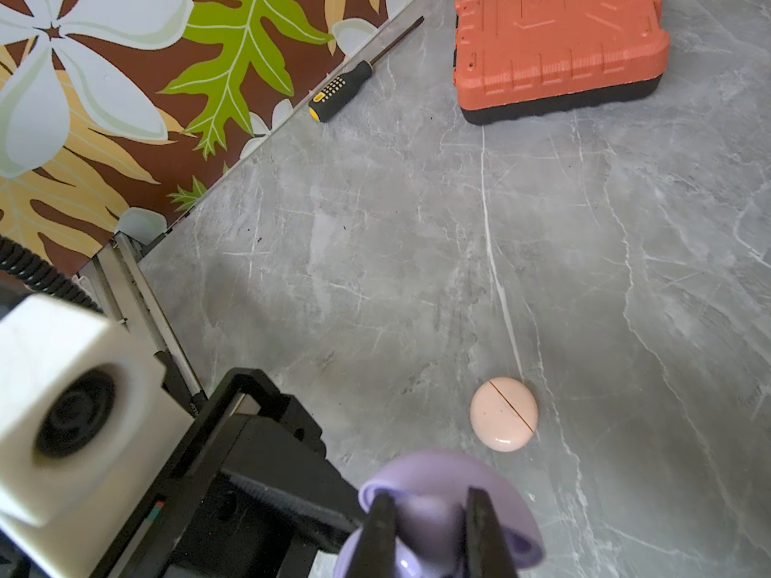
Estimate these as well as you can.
The orange moulded plastic tool case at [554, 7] left of the gripper? Write 1 for yes and 0 for no.
=> 0
As viewed from the wrist camera, by how much is the orange moulded plastic tool case above or below the gripper's line? Answer in a sentence.
=> Moving 5.1 inches up aligns it.
how far in front of the tool tip is the orange moulded plastic tool case, along the approach
Tell me briefly.
=> Around 16.1 inches forward.
